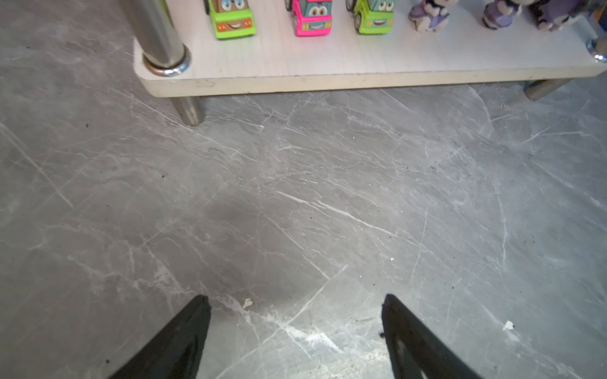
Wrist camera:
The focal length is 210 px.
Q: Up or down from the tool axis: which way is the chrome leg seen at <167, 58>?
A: up
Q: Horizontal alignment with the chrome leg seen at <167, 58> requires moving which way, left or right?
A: left
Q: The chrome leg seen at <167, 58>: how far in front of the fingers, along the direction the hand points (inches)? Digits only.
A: 3.8
